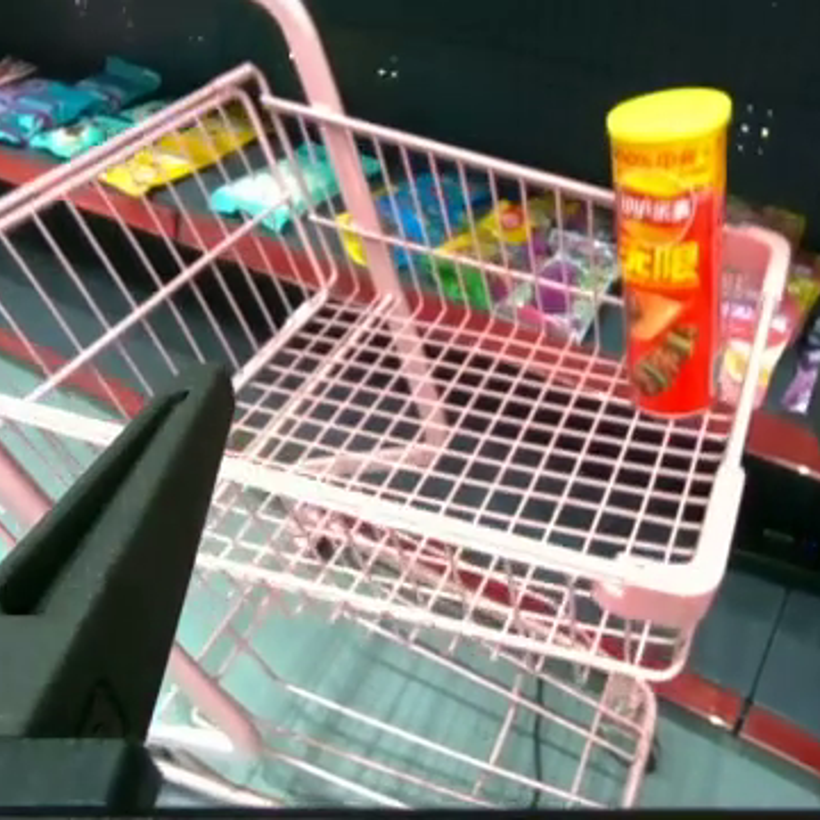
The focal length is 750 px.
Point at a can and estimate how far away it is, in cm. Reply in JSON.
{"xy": [675, 251], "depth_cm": 45.1}
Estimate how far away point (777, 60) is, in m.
0.755
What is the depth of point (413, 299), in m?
0.803
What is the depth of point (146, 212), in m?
0.999
